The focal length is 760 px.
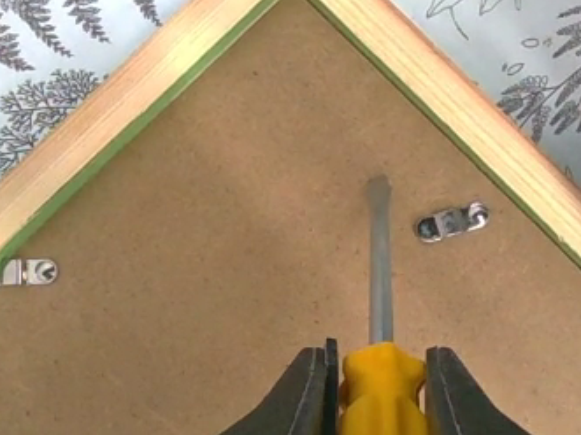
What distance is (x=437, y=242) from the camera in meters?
0.227

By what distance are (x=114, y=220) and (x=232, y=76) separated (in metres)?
0.057

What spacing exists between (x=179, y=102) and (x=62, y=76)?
43mm

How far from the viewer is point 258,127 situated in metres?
0.237

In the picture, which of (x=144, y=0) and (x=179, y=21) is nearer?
(x=179, y=21)

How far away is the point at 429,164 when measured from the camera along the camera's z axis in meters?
0.230

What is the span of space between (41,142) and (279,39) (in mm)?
77

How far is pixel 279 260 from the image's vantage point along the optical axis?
0.231 m

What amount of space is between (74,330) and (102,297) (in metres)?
0.013

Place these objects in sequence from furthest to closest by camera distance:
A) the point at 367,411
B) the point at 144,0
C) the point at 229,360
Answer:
the point at 144,0 > the point at 229,360 > the point at 367,411

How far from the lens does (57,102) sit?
0.839 ft

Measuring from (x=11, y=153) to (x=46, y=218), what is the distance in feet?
0.098

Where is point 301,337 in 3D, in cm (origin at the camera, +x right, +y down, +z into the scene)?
(0.4, 3.6, 22.7)

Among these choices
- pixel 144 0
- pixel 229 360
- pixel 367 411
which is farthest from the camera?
pixel 144 0

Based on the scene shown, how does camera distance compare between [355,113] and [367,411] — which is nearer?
[367,411]

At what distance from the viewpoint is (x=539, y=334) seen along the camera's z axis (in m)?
0.220

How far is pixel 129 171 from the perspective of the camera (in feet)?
0.785

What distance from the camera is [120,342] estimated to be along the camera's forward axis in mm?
233

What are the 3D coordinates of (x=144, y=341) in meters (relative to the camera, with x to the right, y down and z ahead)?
(-0.043, 0.037, 0.232)

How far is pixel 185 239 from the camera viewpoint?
0.235 meters

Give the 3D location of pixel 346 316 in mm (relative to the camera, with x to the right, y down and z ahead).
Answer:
(17, 30, 227)

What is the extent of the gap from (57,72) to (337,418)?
7.50 inches
